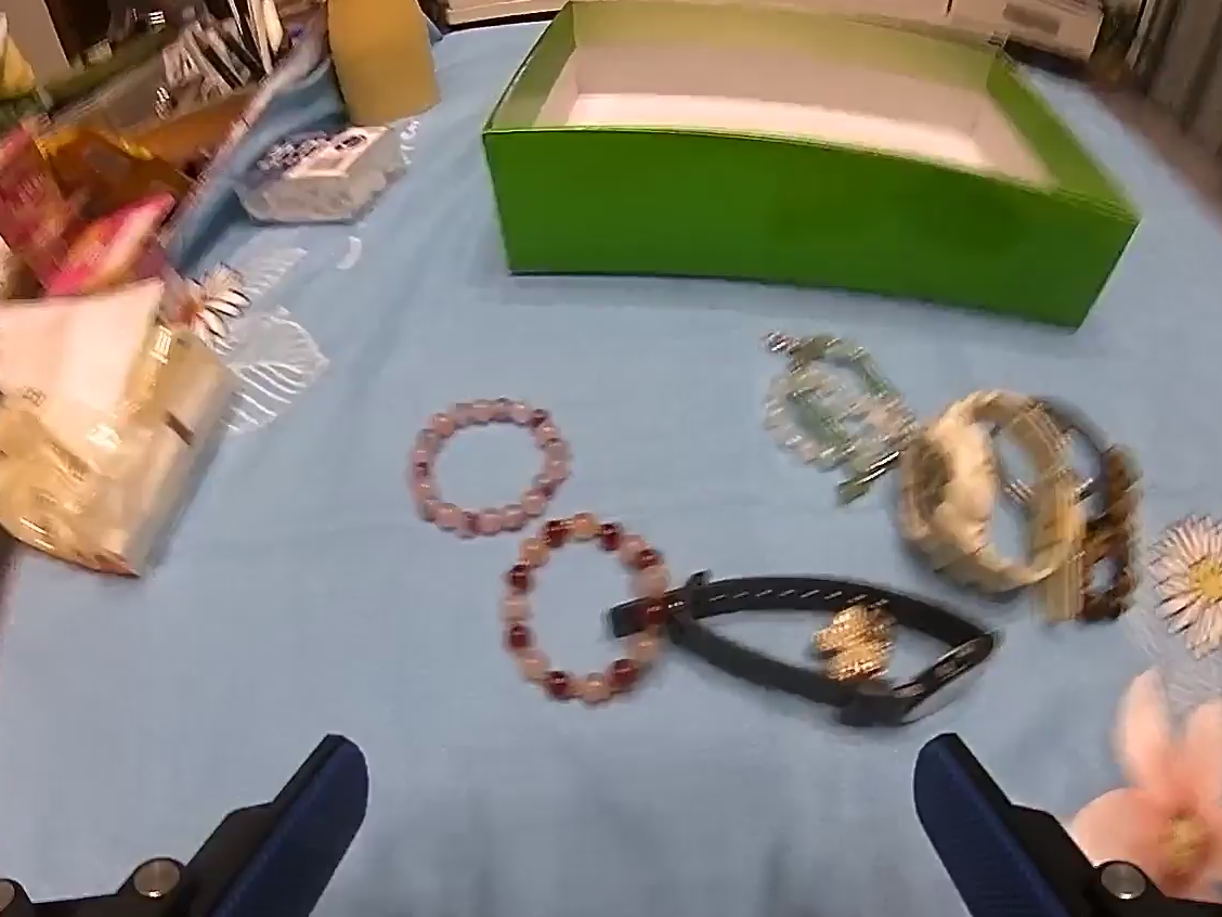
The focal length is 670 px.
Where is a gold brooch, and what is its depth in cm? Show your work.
Location: (857, 636)
Opposite edges: (849, 607), (861, 679)
Span in pixels = sqrt((861 - 849)**2 + (679 - 607)**2) = 73 px
True span ~ 2.1 cm
Depth = focal length * true span / span in pixels = 670 * 2.1 / 73 = 19.3 cm
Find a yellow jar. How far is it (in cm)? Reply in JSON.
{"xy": [376, 25], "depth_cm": 30.4}
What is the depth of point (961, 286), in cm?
25.1
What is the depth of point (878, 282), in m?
0.26
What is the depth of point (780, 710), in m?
0.18
